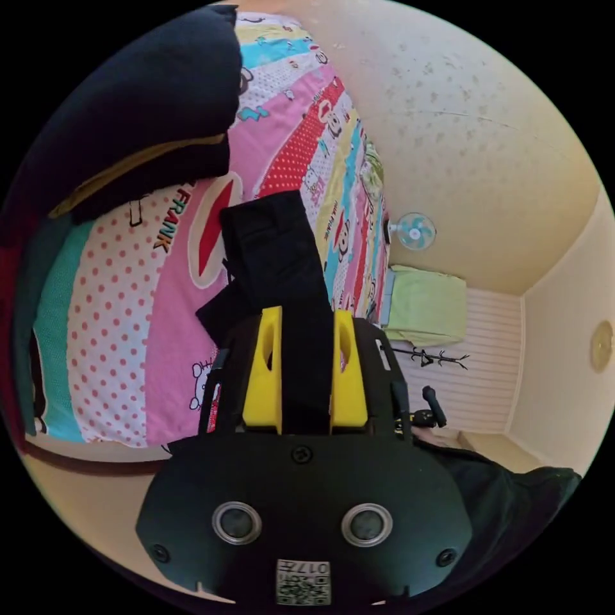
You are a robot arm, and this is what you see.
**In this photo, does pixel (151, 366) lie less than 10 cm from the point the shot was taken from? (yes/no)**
No

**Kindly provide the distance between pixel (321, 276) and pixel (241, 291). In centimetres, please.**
That's roughly 19.2 cm.

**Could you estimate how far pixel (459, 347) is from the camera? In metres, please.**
1.918 m or so.

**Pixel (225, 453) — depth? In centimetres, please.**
It's about 4.5 cm away.

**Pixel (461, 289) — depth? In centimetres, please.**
Close to 186.7 cm.

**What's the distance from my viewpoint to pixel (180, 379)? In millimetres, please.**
205 mm from the camera.

